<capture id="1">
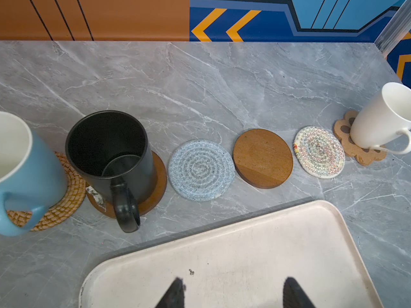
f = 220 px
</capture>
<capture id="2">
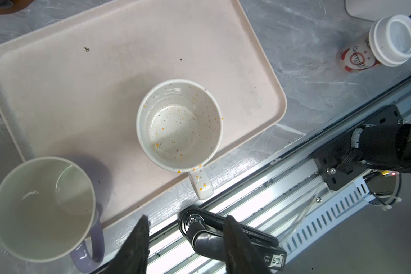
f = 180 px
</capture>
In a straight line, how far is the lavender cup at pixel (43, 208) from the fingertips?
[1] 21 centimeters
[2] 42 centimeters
[1] 21 centimeters

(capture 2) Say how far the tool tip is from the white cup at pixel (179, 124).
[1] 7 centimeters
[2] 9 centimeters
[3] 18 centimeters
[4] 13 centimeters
[3] 18 centimeters

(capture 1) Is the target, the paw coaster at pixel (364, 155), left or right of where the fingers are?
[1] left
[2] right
[2] right

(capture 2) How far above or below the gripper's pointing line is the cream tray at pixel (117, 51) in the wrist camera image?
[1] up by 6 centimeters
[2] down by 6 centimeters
[1] up by 6 centimeters

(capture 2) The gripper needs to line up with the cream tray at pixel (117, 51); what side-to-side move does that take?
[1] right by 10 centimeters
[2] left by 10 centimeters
[2] left by 10 centimeters

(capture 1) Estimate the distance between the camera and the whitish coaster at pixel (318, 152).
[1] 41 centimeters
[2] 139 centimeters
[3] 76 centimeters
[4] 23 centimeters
[1] 41 centimeters

